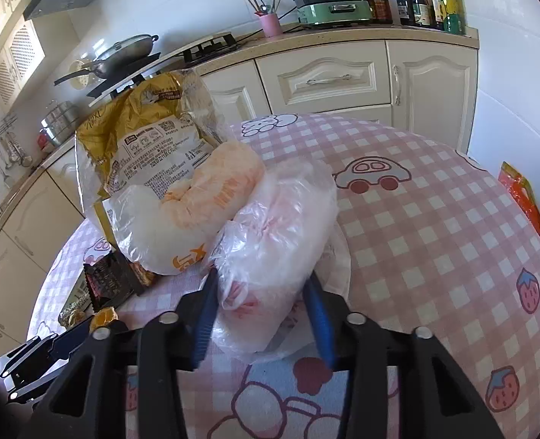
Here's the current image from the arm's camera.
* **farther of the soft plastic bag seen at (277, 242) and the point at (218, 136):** the point at (218, 136)
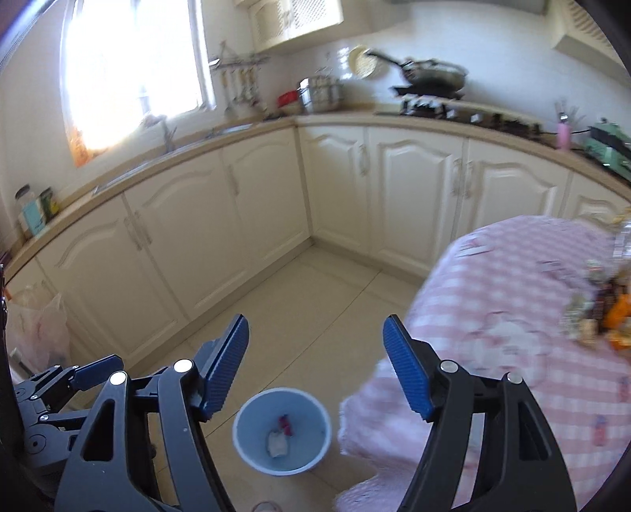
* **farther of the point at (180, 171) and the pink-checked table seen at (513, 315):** the point at (180, 171)
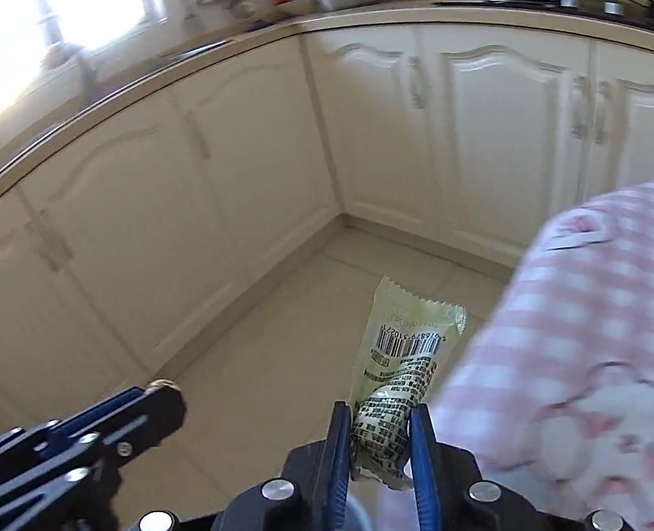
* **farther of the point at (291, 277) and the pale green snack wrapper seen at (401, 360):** the point at (291, 277)
